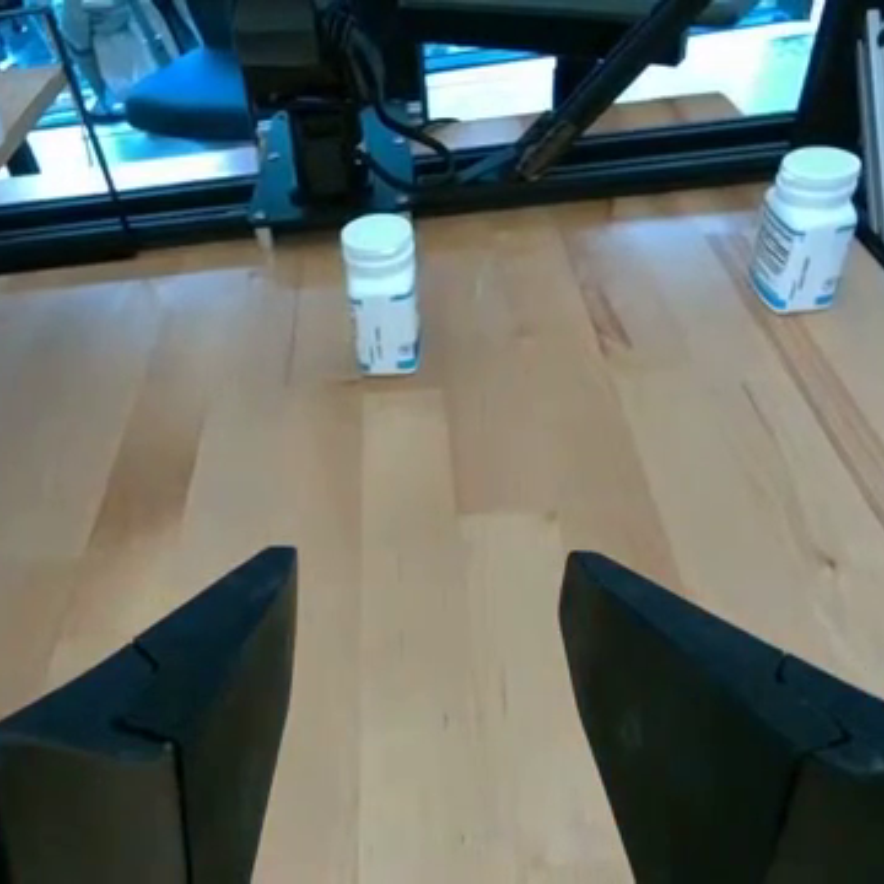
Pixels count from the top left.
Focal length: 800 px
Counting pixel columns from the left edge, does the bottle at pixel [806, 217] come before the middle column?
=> No
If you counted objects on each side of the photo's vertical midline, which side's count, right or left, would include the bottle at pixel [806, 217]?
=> Right
